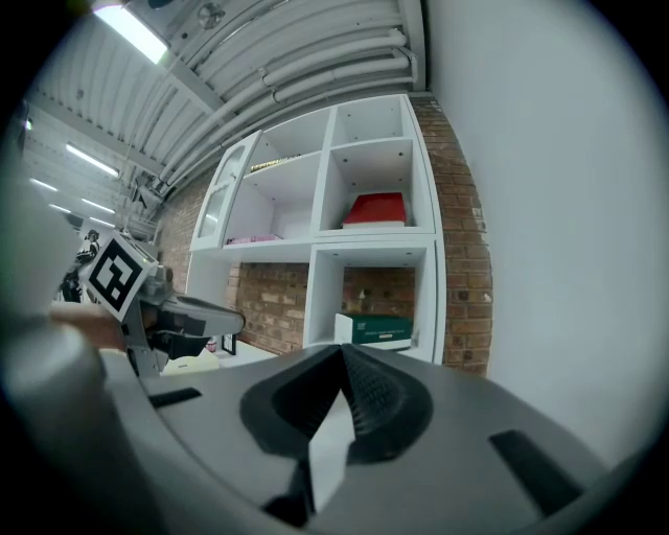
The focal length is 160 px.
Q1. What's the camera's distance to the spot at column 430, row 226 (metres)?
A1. About 0.309 m from the camera.

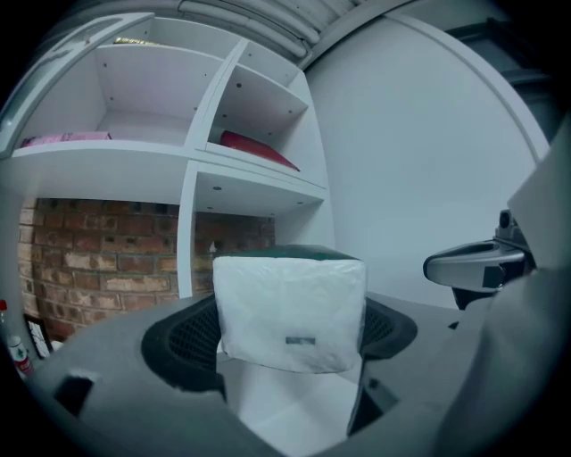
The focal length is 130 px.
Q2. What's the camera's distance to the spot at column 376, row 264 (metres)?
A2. About 0.493 m from the camera.

